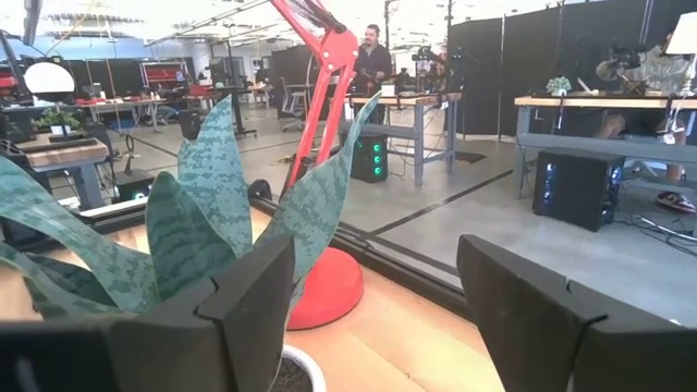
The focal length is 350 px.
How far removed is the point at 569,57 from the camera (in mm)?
3152

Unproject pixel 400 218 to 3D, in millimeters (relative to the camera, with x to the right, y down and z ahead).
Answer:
(406, 175, 2721)

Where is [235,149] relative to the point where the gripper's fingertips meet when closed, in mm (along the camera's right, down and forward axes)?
(-73, -44, 89)

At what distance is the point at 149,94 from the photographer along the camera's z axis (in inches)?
173.06

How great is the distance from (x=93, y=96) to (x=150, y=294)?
4987 millimetres

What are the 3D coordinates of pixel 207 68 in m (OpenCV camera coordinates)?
(-1.841, -1.679, 4.625)

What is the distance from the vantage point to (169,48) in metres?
4.448

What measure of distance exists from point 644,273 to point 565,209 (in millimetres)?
701

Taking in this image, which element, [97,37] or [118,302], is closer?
[118,302]

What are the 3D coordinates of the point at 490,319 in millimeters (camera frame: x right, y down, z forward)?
(36, 31, 87)

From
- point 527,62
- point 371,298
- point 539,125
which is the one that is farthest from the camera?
point 527,62

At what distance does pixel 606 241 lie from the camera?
2209 mm

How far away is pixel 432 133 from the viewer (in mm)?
4552

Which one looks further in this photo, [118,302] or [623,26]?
[623,26]

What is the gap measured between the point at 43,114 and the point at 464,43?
4127 mm

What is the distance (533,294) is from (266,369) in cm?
6.1

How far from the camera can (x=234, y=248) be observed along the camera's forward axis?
0.187 m

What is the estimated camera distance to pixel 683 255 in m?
1.996

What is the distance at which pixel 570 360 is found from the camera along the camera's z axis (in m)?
0.061

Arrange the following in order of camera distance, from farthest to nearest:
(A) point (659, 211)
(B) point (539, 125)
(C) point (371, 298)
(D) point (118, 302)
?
(B) point (539, 125), (A) point (659, 211), (C) point (371, 298), (D) point (118, 302)

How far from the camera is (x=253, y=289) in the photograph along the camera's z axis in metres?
0.071

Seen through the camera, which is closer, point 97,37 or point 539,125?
point 539,125

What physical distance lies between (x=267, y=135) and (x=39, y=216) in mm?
4801

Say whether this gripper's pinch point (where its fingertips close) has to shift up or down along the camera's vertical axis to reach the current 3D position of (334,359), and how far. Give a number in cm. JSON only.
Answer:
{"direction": "down", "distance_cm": 13.3}

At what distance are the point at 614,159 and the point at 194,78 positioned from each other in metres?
4.583

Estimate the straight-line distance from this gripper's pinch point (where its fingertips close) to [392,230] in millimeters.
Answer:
2457

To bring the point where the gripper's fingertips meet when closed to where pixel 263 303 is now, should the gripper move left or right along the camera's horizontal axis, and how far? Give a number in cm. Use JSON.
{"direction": "left", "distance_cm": 2.9}
